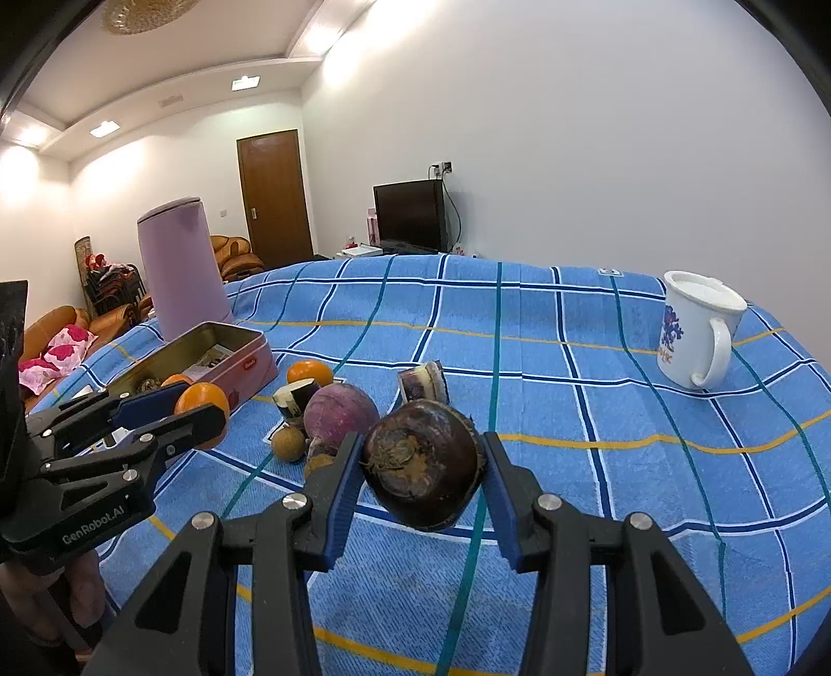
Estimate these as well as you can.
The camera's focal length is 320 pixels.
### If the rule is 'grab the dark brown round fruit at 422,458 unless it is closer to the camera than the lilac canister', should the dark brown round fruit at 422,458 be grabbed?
No.

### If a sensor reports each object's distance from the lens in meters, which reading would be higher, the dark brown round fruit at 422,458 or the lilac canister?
The lilac canister.

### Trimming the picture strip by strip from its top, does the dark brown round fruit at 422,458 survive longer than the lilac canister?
Yes.

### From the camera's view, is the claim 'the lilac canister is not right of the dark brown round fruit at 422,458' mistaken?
No.

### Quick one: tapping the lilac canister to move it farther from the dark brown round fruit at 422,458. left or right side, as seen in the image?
Right.

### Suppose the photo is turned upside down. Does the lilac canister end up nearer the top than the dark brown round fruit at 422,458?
No.

